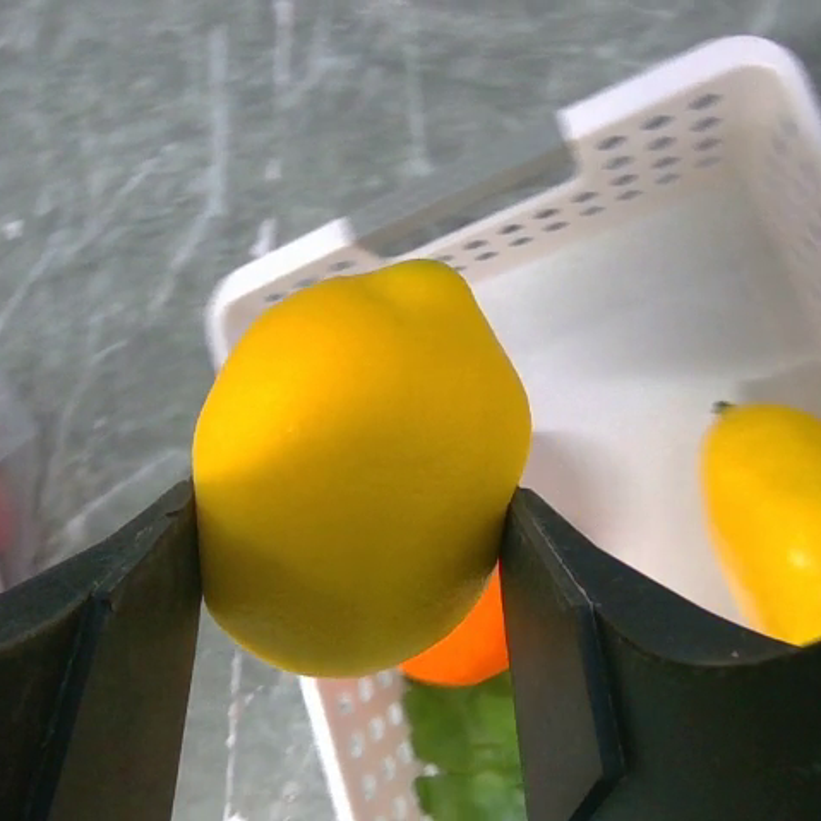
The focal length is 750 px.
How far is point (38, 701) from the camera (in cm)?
6.9
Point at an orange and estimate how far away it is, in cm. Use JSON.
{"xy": [467, 659], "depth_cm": 25.8}
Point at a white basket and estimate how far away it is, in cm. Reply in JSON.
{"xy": [684, 281], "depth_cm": 29.4}
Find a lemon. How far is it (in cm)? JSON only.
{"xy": [360, 441], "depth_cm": 11.9}
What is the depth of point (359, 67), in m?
0.35
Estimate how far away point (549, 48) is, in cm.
32.0
